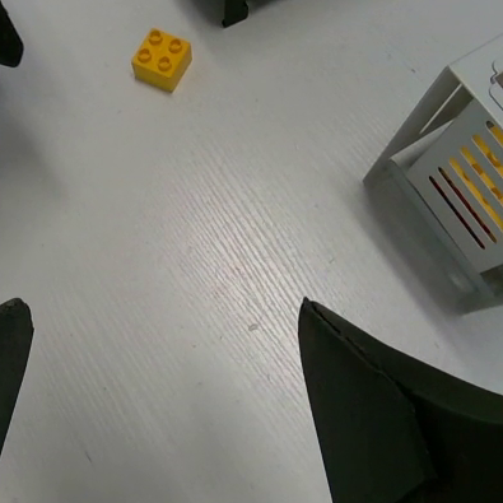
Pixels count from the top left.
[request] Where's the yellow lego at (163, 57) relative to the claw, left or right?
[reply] To center on the yellow lego at (163, 57), the arm must translate left.
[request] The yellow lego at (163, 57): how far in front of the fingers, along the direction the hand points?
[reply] Along the tool axis, the yellow lego at (163, 57) sits beyond the tool tip by 244 mm.
